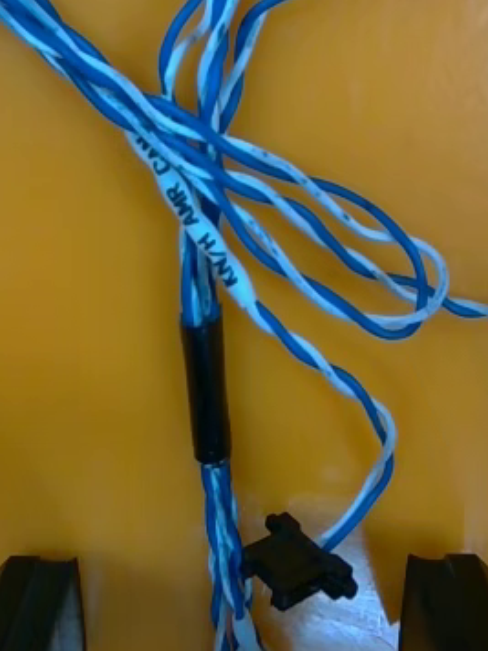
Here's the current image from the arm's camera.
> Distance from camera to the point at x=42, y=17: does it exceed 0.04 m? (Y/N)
Y
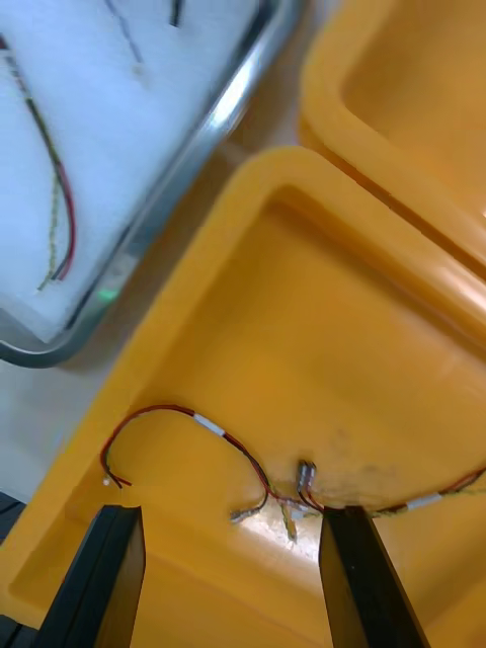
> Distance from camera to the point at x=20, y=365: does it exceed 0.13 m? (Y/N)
Y
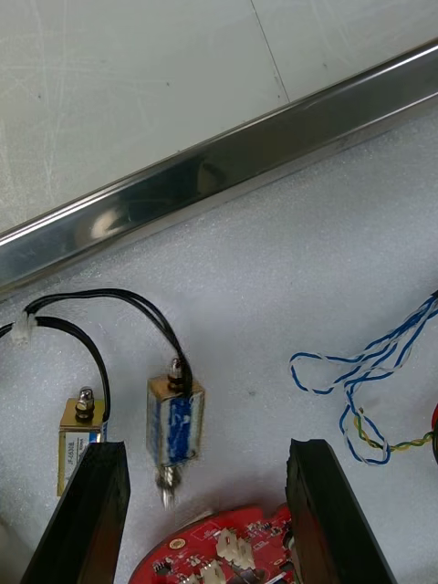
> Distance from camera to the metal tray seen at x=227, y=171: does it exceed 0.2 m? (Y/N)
N
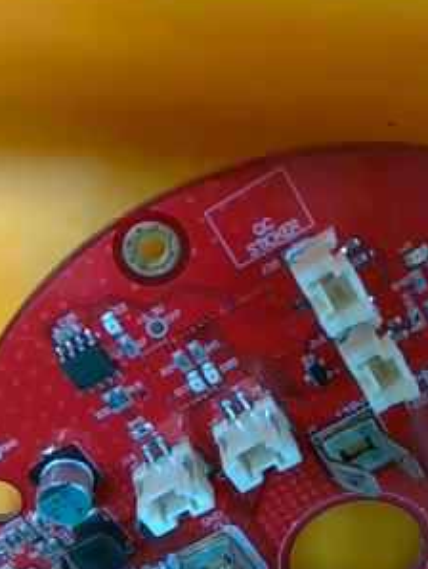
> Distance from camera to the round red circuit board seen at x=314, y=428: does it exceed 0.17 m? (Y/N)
N
